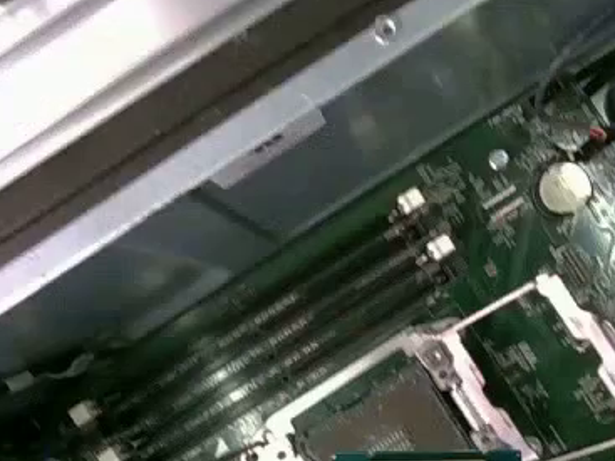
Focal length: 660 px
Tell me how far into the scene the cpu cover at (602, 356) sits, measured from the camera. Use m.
0.246 m.

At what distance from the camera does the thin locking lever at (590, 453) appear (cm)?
23.9 cm.

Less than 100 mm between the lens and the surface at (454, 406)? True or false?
False.

